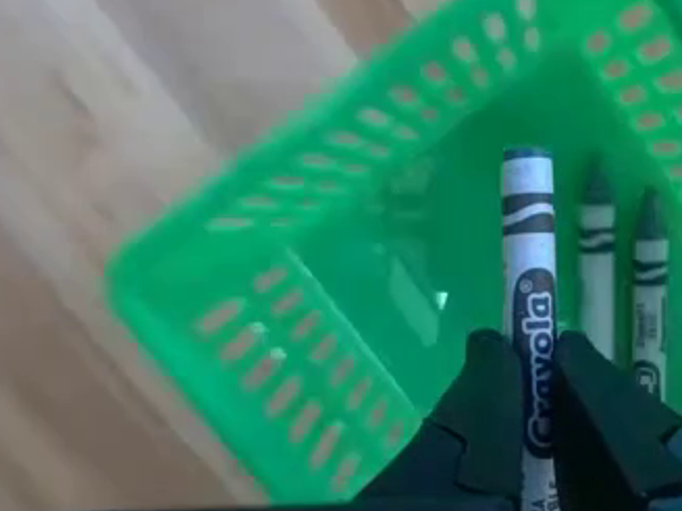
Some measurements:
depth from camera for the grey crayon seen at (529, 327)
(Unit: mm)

96 mm.

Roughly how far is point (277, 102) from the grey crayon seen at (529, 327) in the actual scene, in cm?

10.2 cm.

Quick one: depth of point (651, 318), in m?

0.157 m.

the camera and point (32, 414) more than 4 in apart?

Yes.

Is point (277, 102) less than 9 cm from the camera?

No.

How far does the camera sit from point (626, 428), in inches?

2.7 in.

